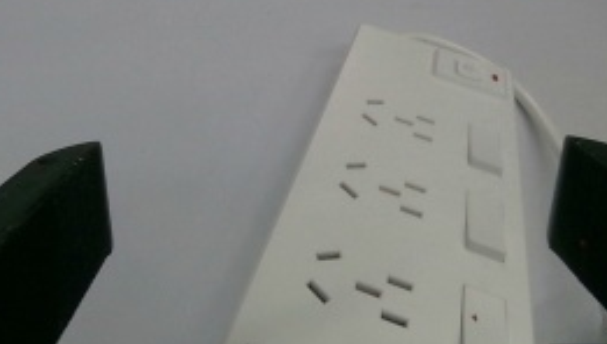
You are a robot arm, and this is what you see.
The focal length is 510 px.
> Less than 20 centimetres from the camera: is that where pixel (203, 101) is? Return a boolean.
false
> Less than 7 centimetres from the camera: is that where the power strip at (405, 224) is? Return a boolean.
false
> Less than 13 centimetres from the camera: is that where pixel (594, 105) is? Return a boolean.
false
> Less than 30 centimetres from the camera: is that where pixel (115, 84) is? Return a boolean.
true
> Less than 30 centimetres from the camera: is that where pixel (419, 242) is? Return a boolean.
true
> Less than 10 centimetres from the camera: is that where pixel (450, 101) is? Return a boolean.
false
